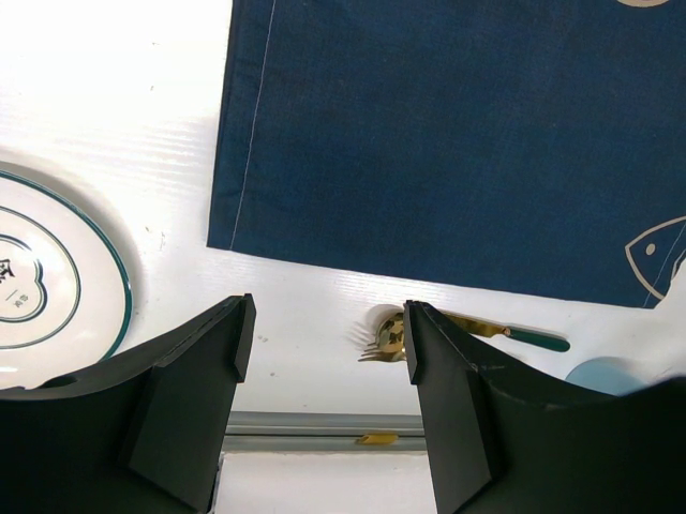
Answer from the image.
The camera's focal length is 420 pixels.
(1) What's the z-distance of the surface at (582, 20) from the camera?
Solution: About 30.8 centimetres
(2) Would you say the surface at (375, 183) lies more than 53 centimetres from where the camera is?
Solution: No
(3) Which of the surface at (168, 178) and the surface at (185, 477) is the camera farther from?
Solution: The surface at (168, 178)
